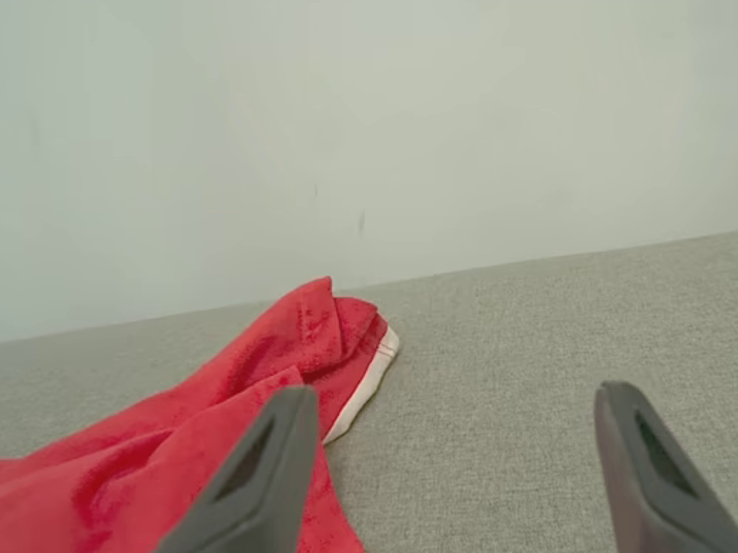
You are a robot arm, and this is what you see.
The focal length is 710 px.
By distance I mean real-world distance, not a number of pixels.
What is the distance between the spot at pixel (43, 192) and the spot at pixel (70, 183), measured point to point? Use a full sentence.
The distance of the spot at pixel (43, 192) from the spot at pixel (70, 183) is about 3.0 cm.
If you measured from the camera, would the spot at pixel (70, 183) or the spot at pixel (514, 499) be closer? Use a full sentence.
Looking at the spot at pixel (70, 183) and the spot at pixel (514, 499), the camera sits closer to the spot at pixel (514, 499).
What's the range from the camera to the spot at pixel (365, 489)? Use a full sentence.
From the viewpoint of this photo, the spot at pixel (365, 489) is 27.6 cm away.
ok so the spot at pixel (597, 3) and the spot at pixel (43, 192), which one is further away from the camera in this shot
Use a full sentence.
For the spot at pixel (597, 3) versus the spot at pixel (43, 192), the deeper object is the spot at pixel (43, 192).
